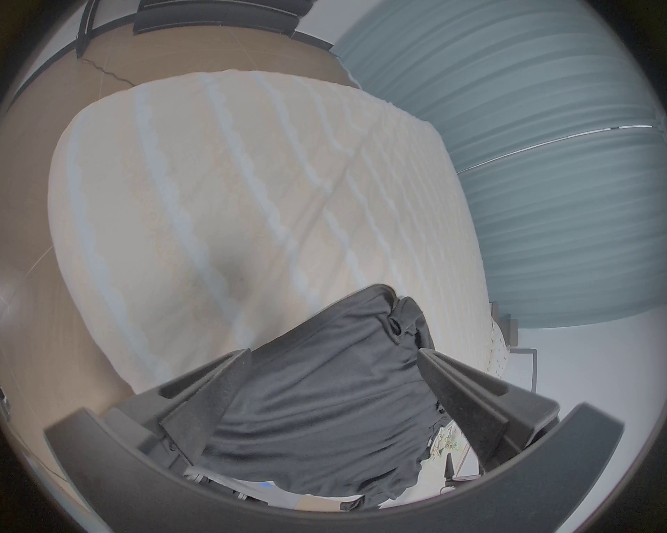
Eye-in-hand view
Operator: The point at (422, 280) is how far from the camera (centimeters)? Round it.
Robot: 34 centimeters
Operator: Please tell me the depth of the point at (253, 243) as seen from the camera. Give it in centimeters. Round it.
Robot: 15 centimeters
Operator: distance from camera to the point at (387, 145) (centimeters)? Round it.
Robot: 35 centimeters
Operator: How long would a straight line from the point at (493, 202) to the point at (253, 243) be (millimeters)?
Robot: 1671 millimeters
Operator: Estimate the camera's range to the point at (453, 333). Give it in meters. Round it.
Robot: 0.46 meters
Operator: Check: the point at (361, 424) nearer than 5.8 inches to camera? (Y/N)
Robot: N
